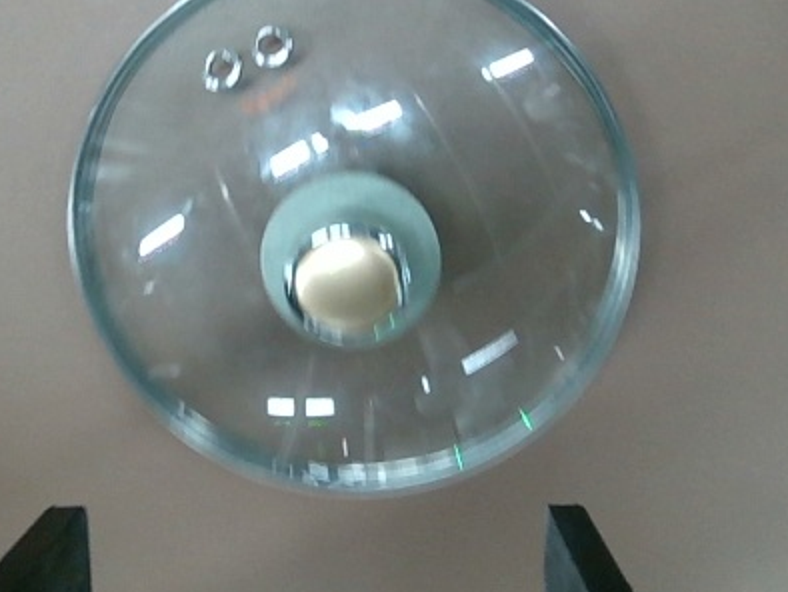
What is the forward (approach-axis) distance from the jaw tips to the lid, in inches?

about 5.5 inches

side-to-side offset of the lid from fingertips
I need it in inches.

right 0.2 inches

